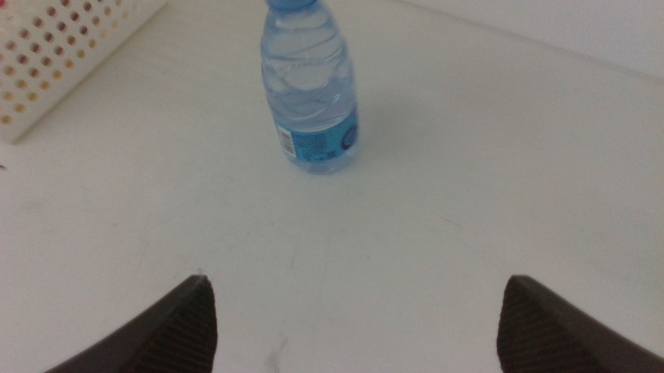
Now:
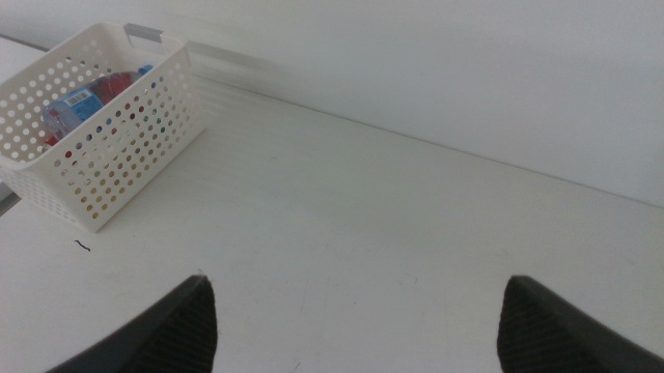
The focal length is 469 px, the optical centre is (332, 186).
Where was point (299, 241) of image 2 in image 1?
[292, 164]
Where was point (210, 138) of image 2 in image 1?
[173, 16]
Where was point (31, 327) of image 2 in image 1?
out of view
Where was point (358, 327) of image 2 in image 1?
[374, 291]
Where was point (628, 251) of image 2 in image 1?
out of view
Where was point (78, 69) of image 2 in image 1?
out of view
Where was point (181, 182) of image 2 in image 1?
[130, 77]
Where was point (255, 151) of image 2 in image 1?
[235, 36]
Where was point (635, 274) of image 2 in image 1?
out of view
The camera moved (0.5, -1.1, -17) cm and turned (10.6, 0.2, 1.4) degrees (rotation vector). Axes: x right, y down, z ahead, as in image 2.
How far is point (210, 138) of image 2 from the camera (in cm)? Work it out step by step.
In image 1: (173, 16)
Lens distortion: small
Without the rotation = (173, 16) rotated by (-10.6, -0.2, -1.4) degrees = (176, 113)
Shift in x = 176 - 210 = -34 px
Pixels from centre = 176 - 332 = -156 px
Depth = (focal length · move right - pixels from centre · move ahead) / shift = (469 · 0.5 - (-156) · (-17)) / (-34) = (234.5 - 2652) / (-34) = -2417.5 / (-34) = 71.1 cm
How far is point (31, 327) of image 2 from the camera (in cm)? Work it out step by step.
In image 1: out of view, so can't triangulate
Depth by eye ≈ 52.2 cm
